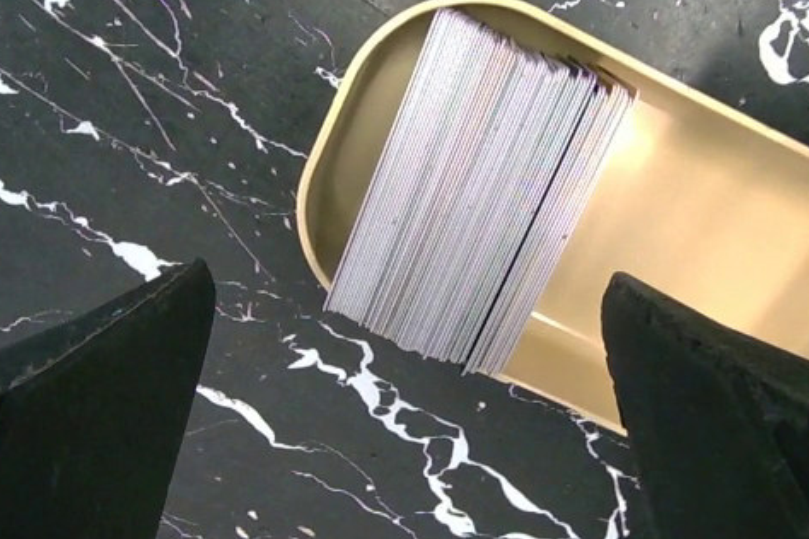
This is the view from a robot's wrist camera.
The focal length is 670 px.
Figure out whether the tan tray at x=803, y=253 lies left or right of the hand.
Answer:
Right.
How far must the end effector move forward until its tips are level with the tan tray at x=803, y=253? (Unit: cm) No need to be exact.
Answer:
Around 5 centimetres.
